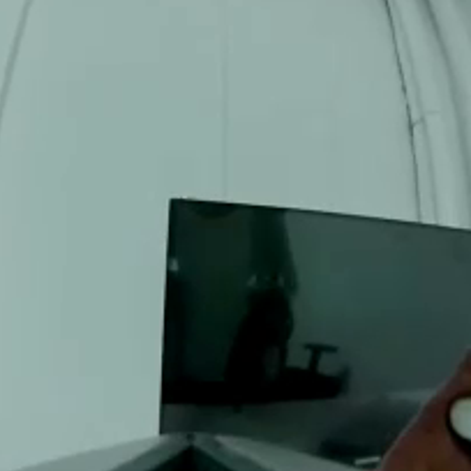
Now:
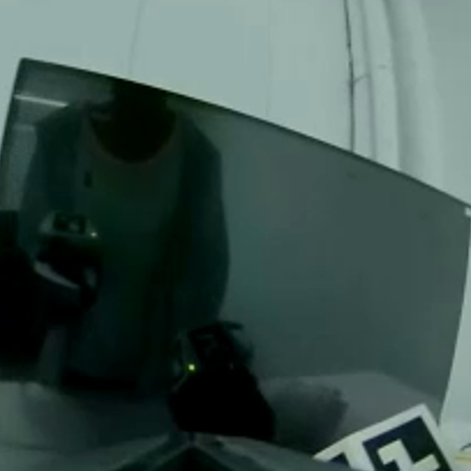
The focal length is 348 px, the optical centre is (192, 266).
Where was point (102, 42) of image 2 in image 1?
[201, 141]
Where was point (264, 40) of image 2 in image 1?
[328, 109]
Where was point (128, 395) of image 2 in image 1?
[251, 404]
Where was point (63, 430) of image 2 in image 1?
[210, 427]
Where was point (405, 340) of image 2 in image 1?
[457, 359]
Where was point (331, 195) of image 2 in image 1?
[383, 257]
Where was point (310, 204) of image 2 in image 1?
[367, 267]
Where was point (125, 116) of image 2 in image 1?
[238, 230]
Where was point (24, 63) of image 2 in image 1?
[172, 204]
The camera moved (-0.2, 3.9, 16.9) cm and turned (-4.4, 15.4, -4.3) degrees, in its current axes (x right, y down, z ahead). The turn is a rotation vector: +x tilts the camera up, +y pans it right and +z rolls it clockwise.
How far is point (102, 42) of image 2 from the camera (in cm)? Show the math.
Same point in image 1: (201, 141)
Lens distortion: too large to triangulate
Estimated depth ~ 48.7 cm
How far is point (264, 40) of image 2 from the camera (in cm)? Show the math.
Same point in image 1: (328, 109)
Lens distortion: too large to triangulate
Estimated depth ~ 63.0 cm
